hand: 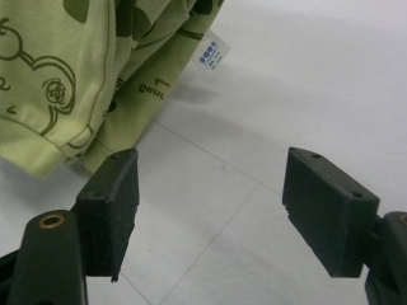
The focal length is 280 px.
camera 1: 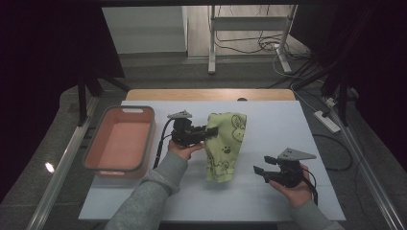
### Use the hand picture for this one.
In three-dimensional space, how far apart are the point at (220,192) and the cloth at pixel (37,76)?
roughly 131 mm

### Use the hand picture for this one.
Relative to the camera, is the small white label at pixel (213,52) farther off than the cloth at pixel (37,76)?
yep

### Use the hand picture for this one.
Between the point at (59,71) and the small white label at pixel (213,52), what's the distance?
I get 124 mm.

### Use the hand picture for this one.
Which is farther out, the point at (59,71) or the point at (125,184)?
The point at (59,71), it's more distant.

